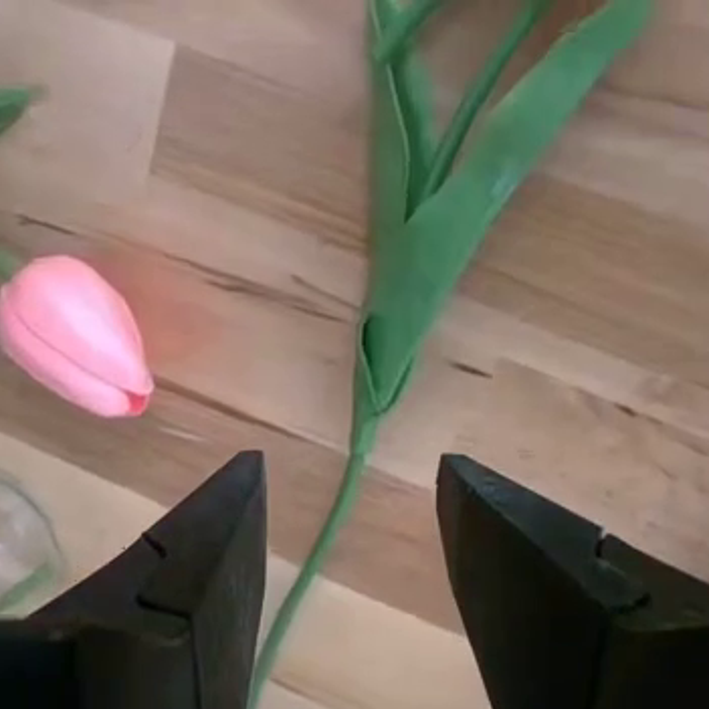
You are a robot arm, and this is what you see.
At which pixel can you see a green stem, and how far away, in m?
(398,322), 0.147 meters
